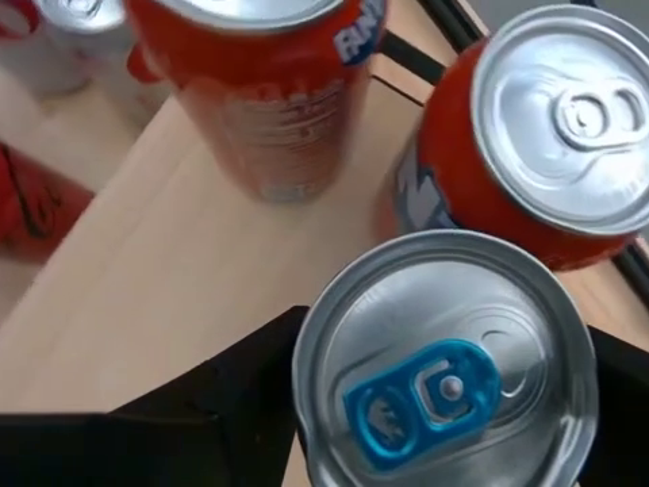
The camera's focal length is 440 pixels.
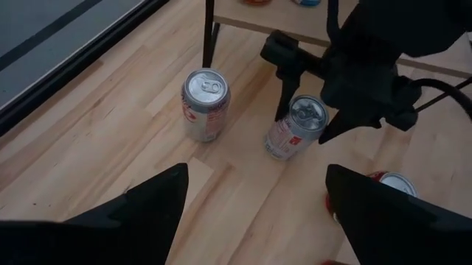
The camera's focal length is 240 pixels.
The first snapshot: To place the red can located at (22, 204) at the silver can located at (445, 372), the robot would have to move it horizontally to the right in the image.
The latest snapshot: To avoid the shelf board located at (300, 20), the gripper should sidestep left.
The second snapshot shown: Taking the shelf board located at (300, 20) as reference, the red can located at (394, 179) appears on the right side in the photo.
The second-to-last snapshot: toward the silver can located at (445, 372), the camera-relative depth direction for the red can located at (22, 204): closer
